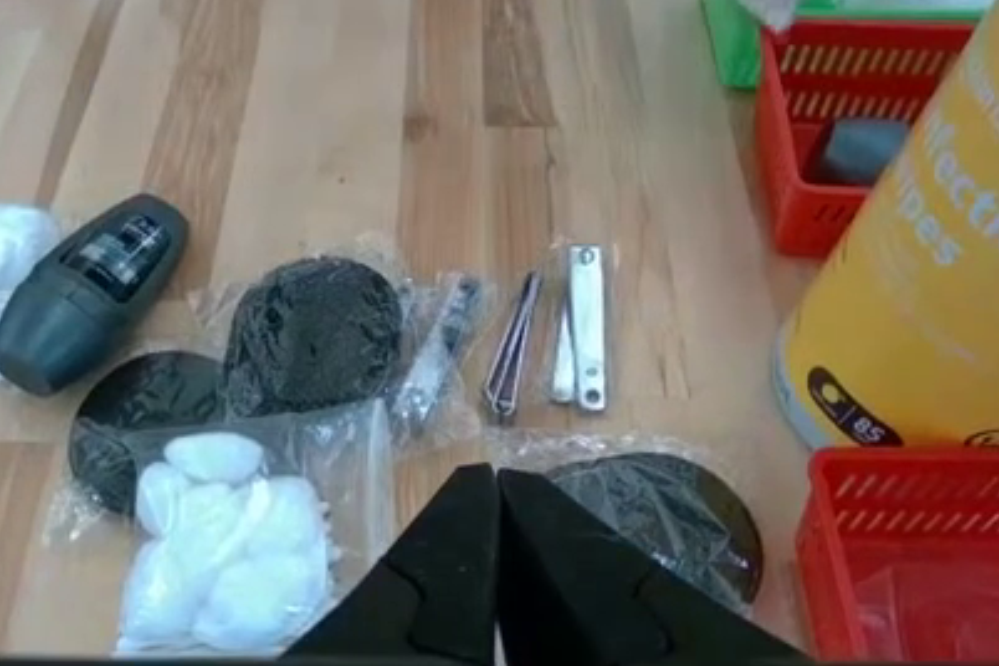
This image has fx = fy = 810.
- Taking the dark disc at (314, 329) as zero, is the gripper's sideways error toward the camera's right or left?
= right
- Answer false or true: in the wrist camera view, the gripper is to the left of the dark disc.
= false
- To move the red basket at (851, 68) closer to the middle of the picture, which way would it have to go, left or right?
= left
